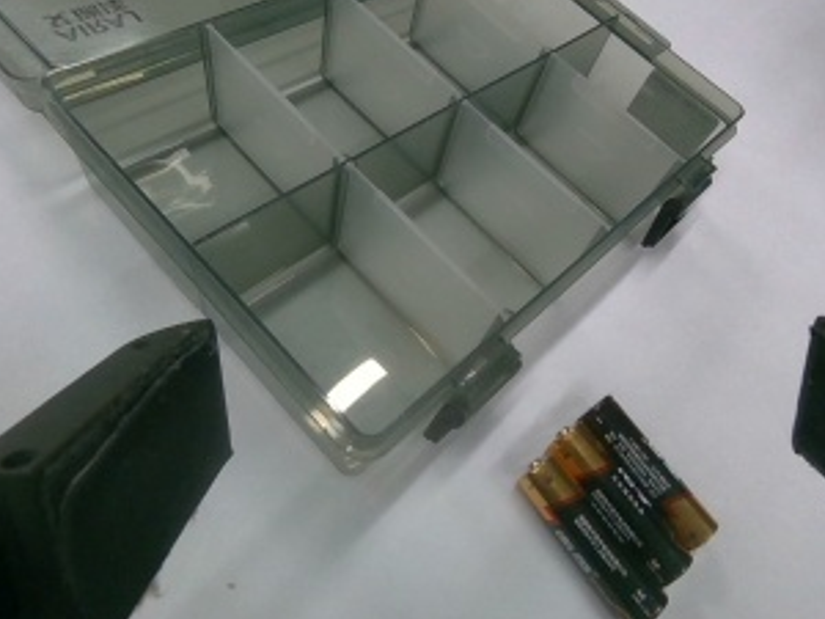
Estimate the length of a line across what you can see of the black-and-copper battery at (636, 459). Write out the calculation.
Actual size ~ 4.7 cm
Edges: (595, 410), (704, 541)
Apparent size = sqrt((704 - 595)**2 + (541 - 410)**2) = 170 px
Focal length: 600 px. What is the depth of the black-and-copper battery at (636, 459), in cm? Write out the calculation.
Distance from the camera = focal length * actual size / apparent size = 600 * 4.7 / 170 = 16.6 cm
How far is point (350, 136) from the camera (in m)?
0.224
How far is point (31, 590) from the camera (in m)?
0.056
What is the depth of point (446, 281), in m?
0.161
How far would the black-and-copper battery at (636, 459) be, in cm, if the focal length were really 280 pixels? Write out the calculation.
Distance from the camera = focal length * actual size / apparent size = 280 * 4.7 / 170 = 7.7 cm
